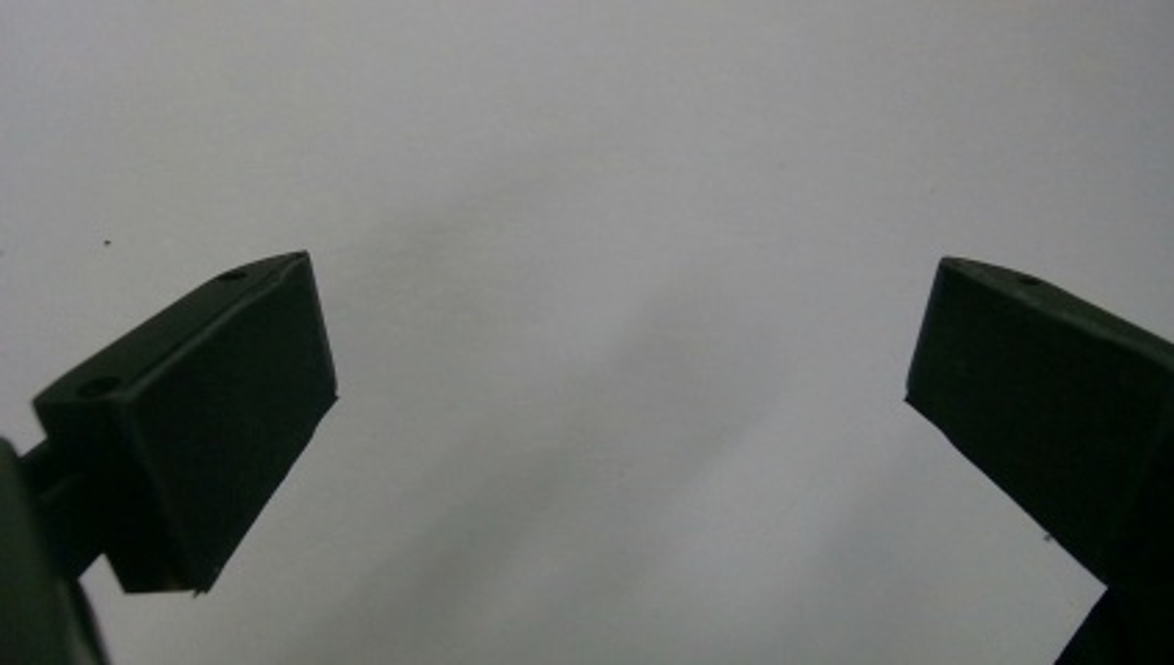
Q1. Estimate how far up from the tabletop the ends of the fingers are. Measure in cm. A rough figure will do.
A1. 6 centimeters.

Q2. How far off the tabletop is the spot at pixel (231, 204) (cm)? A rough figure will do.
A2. 0 centimeters.

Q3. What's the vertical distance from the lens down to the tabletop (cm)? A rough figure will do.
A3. 16 centimeters.

